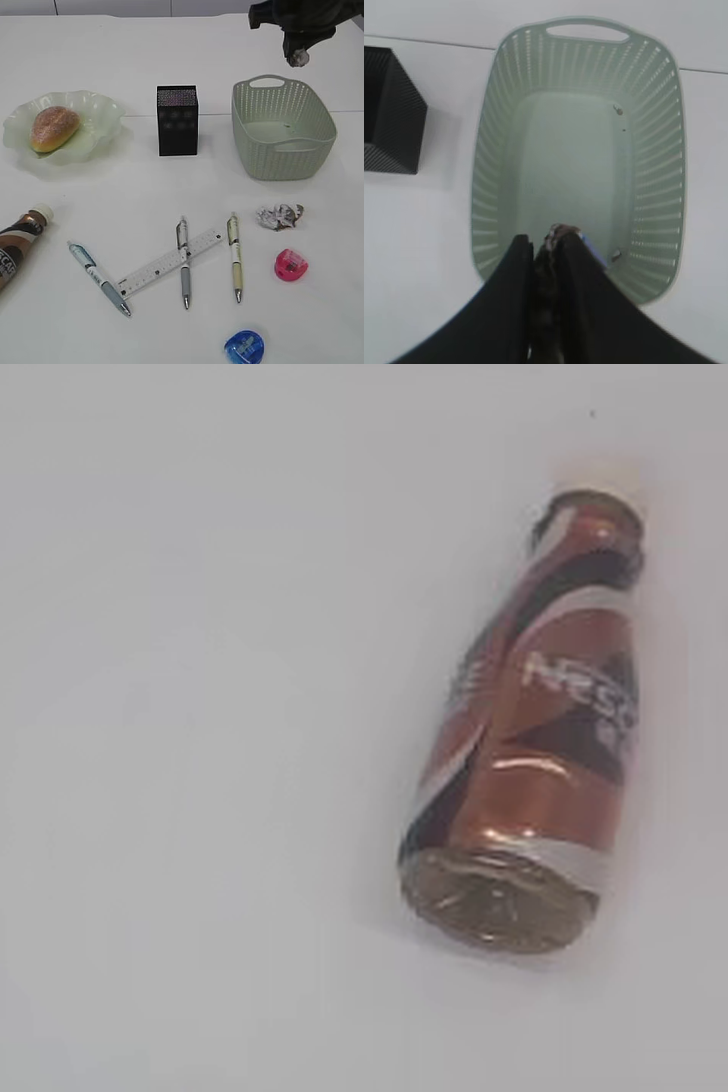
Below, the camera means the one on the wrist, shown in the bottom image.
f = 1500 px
What's the coffee bottle near 534,723's width? Measure in meters. Number only. Answer: 0.055
Give the depth of the coffee bottle near 534,723 relative to the camera. Measure in meters. Number only. Answer: 0.416
